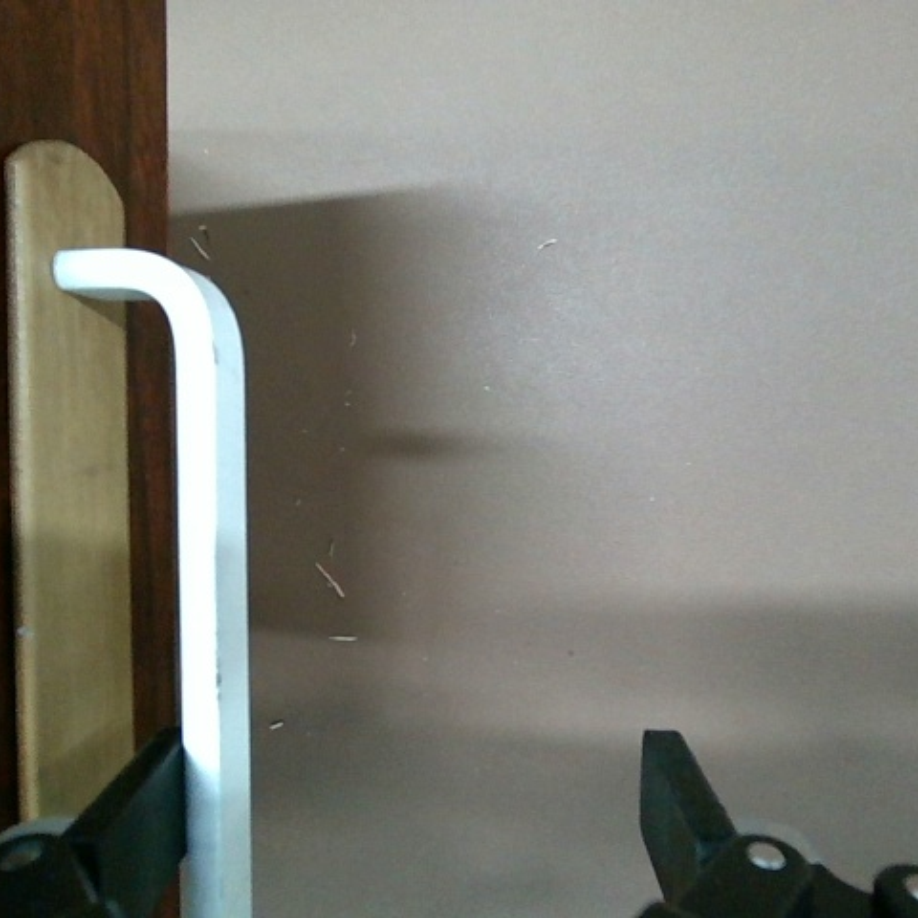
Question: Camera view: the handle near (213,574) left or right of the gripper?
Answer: Left

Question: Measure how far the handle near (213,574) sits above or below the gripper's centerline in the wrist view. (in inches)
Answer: Up: 1.8 inches

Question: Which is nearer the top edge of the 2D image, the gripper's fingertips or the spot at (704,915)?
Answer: The gripper's fingertips

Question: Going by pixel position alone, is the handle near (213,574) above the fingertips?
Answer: Yes

